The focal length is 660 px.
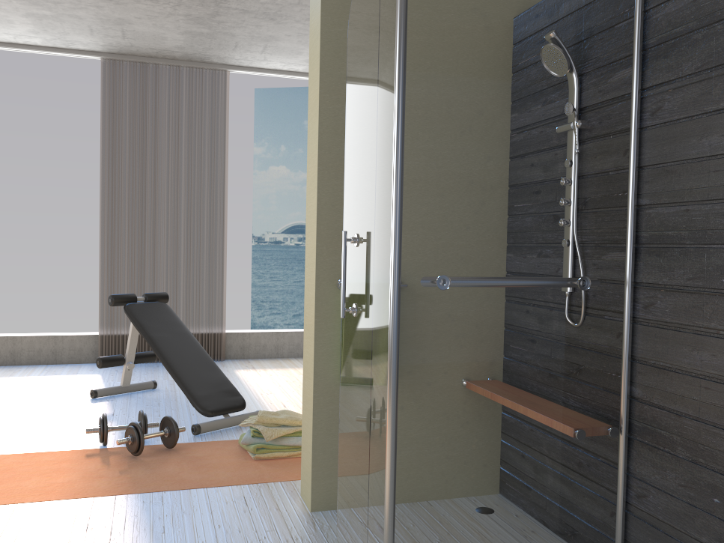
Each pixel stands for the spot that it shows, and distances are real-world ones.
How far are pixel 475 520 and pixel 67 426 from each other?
2.85 metres

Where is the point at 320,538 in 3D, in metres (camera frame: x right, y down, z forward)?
(-0.16, 1.02, 2.52)

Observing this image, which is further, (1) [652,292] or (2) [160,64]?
(2) [160,64]

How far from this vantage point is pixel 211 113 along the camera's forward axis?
20.3 ft

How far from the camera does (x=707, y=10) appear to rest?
192 centimetres

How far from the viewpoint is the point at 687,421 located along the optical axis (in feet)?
6.48

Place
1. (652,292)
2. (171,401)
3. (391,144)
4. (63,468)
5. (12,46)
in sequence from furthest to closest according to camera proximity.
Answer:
(12,46), (171,401), (63,468), (652,292), (391,144)

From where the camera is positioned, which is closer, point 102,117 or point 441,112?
point 441,112

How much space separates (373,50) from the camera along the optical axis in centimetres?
212

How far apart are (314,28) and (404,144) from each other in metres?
1.14

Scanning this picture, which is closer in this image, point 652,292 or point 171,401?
point 652,292

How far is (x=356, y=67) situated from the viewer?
2.30 m

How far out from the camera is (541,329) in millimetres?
2090

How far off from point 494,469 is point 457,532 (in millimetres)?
223

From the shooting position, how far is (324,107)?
8.91 ft

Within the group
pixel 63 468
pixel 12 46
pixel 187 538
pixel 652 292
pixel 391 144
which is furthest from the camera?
pixel 12 46

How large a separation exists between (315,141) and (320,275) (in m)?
0.56

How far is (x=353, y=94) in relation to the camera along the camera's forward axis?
2.33 meters

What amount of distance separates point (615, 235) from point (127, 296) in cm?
345

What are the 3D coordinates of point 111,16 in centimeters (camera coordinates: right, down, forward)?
(-185, -188, 488)

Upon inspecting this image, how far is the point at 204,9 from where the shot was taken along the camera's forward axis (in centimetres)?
469

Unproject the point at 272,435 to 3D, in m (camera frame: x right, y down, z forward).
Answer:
(-0.46, 0.84, 3.41)

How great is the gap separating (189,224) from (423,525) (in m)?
4.66
